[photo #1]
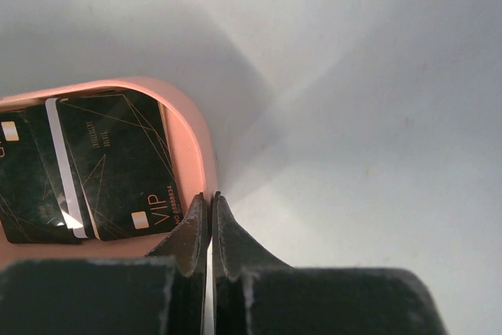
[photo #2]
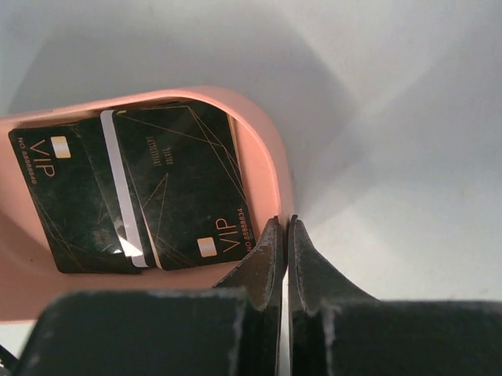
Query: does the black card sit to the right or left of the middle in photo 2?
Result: left
